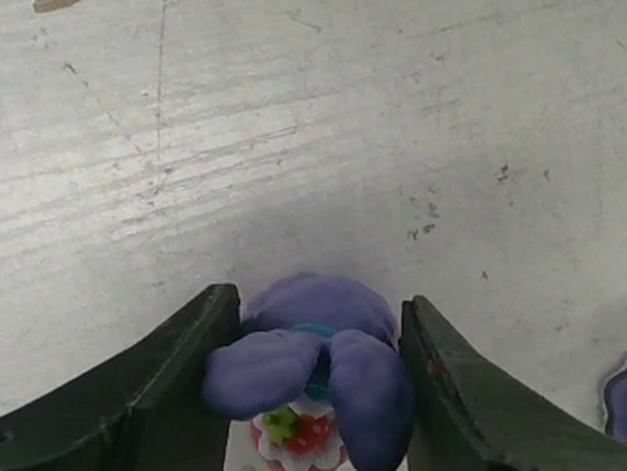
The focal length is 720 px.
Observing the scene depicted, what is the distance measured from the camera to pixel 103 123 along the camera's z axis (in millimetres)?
190

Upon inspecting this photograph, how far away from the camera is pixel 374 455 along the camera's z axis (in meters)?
0.108

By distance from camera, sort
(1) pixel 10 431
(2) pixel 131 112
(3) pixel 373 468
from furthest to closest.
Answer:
(2) pixel 131 112 → (3) pixel 373 468 → (1) pixel 10 431

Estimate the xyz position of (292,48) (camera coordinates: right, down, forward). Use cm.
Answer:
(-0.6, -5.0, 19.3)

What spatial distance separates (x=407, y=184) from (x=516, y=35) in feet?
0.169

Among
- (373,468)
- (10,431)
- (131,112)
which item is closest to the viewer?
(10,431)

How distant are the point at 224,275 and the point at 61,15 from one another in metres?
0.080

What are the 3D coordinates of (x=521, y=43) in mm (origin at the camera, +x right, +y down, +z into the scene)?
(58, -53, 197)

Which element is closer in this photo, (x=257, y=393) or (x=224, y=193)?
(x=257, y=393)

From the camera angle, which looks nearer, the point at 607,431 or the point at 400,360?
the point at 400,360

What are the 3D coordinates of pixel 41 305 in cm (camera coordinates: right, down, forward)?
(-7.1, 1.8, 19.0)

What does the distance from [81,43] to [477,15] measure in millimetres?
106

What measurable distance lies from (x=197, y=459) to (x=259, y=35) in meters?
0.120

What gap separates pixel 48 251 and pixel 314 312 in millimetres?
88

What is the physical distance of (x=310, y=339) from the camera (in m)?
0.119

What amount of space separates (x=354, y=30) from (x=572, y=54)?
0.203 ft

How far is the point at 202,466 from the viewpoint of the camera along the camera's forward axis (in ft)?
0.373

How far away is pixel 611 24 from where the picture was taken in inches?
7.83

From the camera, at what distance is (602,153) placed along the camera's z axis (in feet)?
0.656

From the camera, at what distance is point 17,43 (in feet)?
0.615

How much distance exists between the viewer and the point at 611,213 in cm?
20.1

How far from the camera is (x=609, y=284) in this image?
7.92 inches
